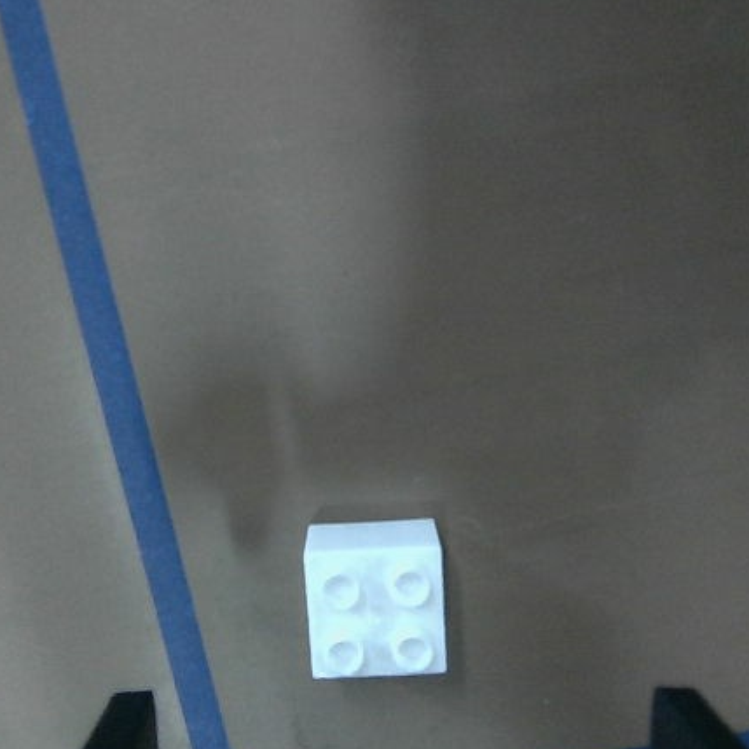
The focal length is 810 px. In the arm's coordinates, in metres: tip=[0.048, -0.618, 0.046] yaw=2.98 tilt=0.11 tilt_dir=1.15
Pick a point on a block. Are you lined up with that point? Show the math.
Block: at (376, 597)
Where the gripper would land: (402, 630)
Error right in the image ≈ -0.006 m
Error up in the image ≈ 0.007 m
Image right, in the arm's axes = (cos(yaw), sin(yaw)) = (cos(2.98), sin(2.98)) = (-0.987, 0.161)
Image up, in the arm's axes = (-sin(yaw), cos(yaw)) = (-0.161, -0.987)
Move = error right · image right + error up · image up = -0.006 · (-0.987, 0.161) + 0.007 · (-0.161, -0.987) = (0.005, -0.008) m
Target = tip + move = (0.048, -0.618) + (0.005, -0.008) = (0.053, -0.626) m
Length of the move = √(0.005² + (-0.008)²) = 0.009 m
Lined up (within 0.02 m)? 0.009 < 0.02, so yes
